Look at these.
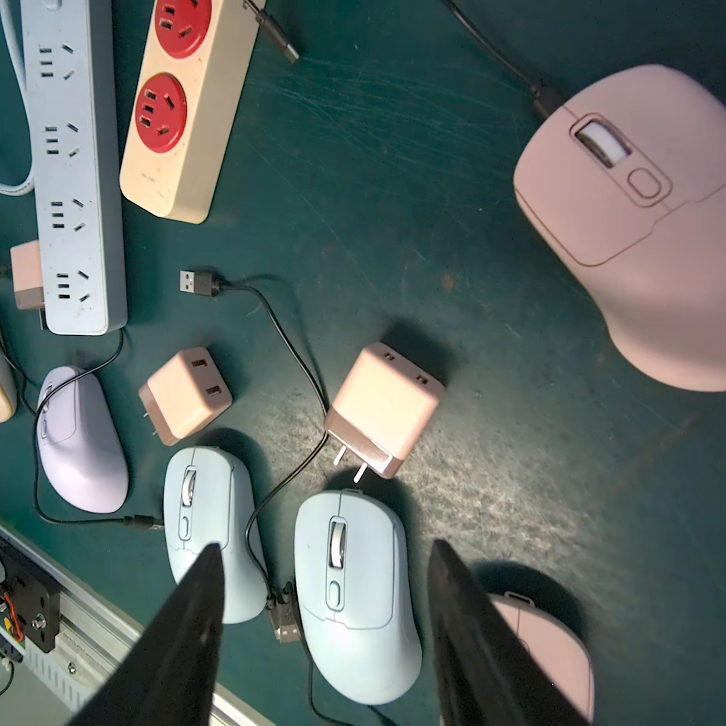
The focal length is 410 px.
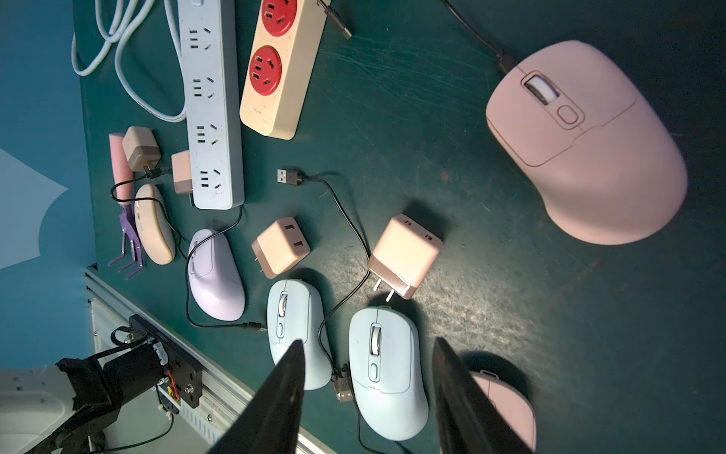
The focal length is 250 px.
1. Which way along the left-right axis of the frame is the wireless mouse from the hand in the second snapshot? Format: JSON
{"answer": "left"}
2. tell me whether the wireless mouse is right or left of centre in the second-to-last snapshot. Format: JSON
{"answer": "left"}
